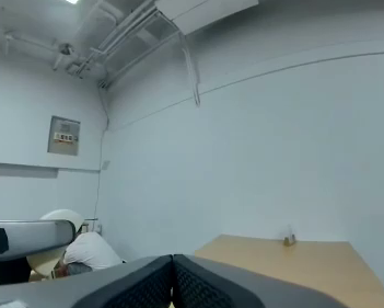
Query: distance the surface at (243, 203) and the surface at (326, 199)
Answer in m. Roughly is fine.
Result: They're about 0.59 m apart.
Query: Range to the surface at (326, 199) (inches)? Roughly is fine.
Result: The depth is 37 in.
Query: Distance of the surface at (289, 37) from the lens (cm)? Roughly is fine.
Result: I'd say 123 cm.
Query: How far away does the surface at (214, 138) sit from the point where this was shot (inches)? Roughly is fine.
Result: The camera is 57 in from the surface at (214, 138).
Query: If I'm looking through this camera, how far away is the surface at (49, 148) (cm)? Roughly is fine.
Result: 171 cm.
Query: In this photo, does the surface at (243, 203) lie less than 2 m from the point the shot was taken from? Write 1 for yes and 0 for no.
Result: 1
